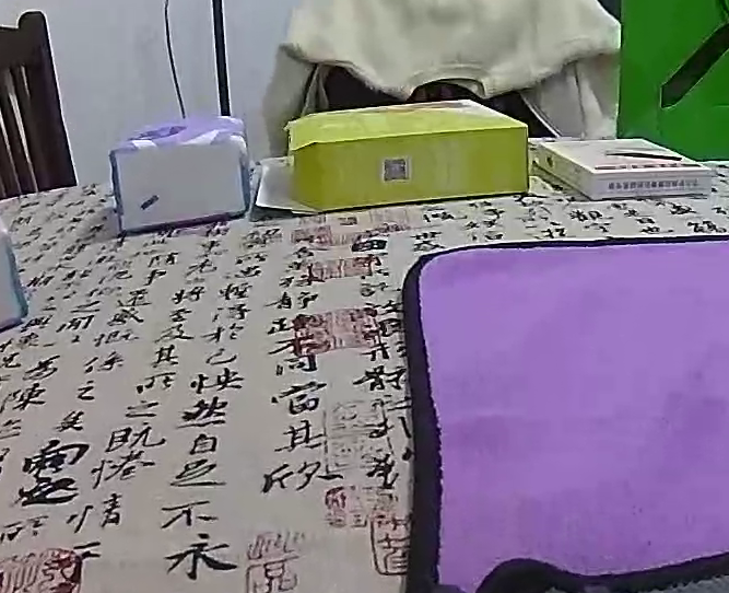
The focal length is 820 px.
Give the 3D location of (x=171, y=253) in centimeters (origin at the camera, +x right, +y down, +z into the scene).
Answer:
(-12.7, -3.0, 52.5)

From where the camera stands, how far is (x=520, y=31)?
1.487 meters

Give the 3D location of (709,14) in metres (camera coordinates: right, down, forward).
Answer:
(0.301, -0.267, 0.670)

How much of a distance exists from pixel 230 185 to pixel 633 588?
0.477m

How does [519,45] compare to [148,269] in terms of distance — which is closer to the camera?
[148,269]

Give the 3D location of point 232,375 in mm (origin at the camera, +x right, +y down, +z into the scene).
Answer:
(-55, 31, 331)

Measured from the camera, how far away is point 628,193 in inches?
22.16

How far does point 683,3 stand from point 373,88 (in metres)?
0.859

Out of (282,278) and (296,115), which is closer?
(282,278)

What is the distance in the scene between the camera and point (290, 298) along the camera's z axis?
1.366 feet

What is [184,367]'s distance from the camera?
0.346 meters

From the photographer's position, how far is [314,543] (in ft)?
0.713

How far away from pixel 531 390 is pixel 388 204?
32.7 cm

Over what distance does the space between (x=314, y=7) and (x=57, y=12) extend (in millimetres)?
489

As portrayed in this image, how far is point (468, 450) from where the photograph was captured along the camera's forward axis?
246 mm

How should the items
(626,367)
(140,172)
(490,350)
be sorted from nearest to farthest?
(626,367) → (490,350) → (140,172)

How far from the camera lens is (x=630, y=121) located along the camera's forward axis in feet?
2.517

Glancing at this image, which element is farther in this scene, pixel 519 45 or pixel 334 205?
pixel 519 45

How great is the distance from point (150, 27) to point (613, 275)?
67.25 inches

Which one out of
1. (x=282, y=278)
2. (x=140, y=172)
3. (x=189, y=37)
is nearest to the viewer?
(x=282, y=278)

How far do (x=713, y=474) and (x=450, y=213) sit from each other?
35.5 cm

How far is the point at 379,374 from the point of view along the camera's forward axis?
317mm

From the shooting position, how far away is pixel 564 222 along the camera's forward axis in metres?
0.515
